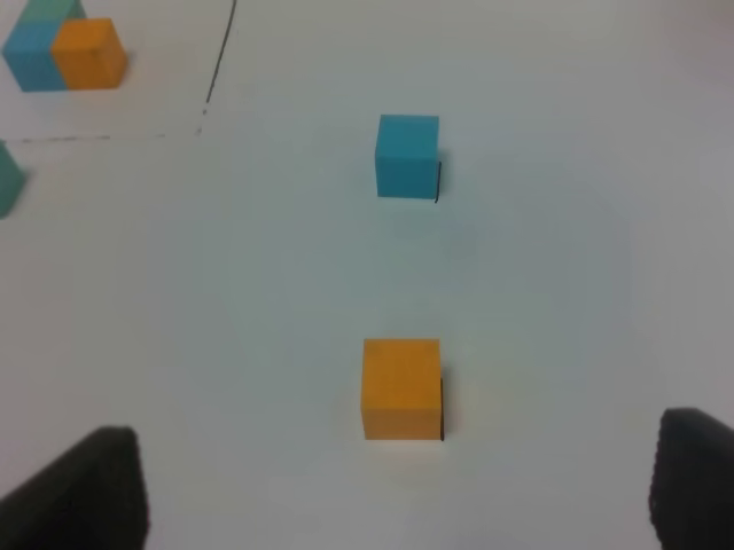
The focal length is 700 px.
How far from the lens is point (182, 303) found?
0.443 metres

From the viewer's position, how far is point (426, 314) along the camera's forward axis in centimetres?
43.1

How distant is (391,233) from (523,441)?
0.547ft

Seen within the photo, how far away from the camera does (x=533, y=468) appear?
1.207 ft

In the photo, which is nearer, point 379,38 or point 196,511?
point 196,511

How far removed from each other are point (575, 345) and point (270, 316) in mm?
185

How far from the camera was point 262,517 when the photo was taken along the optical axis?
0.357 meters

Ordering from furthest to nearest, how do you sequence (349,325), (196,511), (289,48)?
(289,48) > (349,325) > (196,511)

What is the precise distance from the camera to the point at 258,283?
451 mm

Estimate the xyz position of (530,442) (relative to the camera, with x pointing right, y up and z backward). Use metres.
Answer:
(0.086, -0.090, -0.377)

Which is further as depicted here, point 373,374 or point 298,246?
point 298,246

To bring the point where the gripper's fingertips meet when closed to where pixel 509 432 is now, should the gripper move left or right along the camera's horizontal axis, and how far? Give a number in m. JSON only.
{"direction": "right", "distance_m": 0.074}

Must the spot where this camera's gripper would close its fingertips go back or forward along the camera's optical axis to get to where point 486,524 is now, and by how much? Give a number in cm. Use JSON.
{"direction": "forward", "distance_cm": 23.1}

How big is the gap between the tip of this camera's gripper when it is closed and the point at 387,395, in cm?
23.8

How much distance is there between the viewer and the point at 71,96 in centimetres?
57.8

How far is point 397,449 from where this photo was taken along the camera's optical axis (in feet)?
1.236

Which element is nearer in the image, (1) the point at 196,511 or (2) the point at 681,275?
(1) the point at 196,511

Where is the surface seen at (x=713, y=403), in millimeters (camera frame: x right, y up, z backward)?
(189, -70, -387)

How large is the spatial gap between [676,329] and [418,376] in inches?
6.59

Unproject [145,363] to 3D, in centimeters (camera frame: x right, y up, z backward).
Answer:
(-13.3, -5.2, -41.6)

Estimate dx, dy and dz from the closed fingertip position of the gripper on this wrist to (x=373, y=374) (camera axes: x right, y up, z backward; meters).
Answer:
(-0.001, -0.021, -0.243)

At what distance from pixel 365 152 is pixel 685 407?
27.8 centimetres

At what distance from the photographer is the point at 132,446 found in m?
0.116

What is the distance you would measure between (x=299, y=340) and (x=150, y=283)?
0.360 feet

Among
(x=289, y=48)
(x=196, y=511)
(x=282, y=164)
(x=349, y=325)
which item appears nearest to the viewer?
(x=196, y=511)

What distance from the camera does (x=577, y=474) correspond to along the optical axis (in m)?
0.365

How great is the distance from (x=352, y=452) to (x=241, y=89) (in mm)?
333
